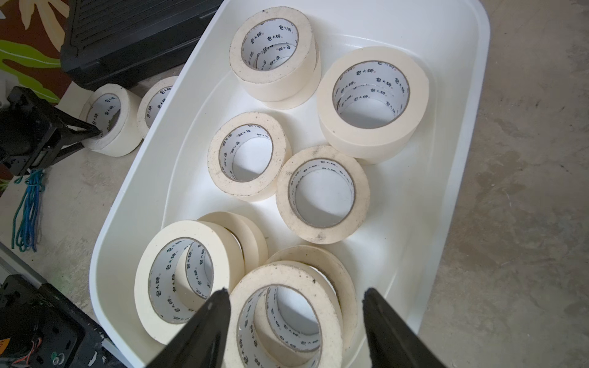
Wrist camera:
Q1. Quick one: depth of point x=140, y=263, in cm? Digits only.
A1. 24

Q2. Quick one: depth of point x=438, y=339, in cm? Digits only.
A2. 22

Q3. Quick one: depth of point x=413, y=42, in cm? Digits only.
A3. 28

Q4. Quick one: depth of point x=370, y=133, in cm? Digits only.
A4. 22

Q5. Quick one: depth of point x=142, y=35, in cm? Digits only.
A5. 34

